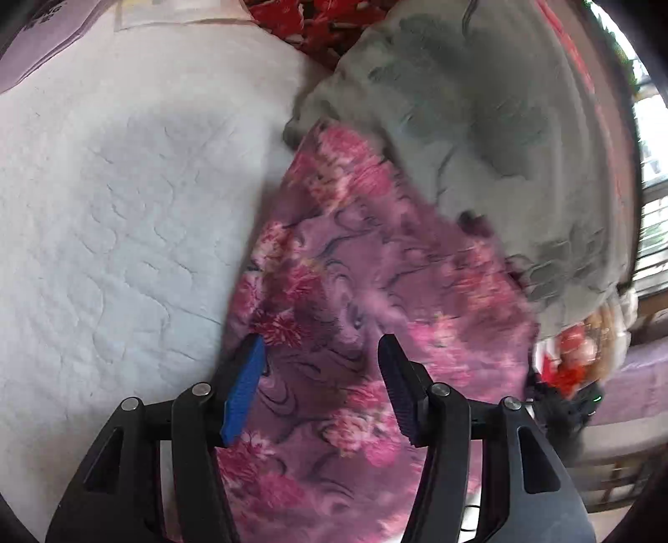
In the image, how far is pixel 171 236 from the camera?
0.106m

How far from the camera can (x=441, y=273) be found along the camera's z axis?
0.162 m

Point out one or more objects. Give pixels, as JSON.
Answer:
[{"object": "purple bag", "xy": [33, 37]}, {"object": "grey pillow", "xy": [479, 117]}, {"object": "white quilted bed", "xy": [104, 208]}, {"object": "red patterned blanket", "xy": [317, 25]}]

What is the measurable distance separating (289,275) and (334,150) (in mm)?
72

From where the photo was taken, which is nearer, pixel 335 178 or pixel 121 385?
pixel 121 385

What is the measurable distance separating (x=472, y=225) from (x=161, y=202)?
21.0 cm

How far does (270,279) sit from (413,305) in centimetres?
8.6

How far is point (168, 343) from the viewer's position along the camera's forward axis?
9.6 cm

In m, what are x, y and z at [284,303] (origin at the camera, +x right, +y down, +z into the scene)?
(-0.019, 0.013, 0.115)

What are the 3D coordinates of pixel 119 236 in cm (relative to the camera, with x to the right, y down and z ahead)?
(-9.5, -1.8, 9.0)

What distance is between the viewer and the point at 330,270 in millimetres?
120

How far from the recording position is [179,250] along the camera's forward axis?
0.107 meters

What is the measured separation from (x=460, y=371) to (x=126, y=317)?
0.207 meters

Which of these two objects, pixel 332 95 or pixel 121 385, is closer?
pixel 121 385

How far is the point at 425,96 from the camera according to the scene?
0.163m

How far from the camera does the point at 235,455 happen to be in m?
0.088

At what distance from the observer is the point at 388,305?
137 millimetres
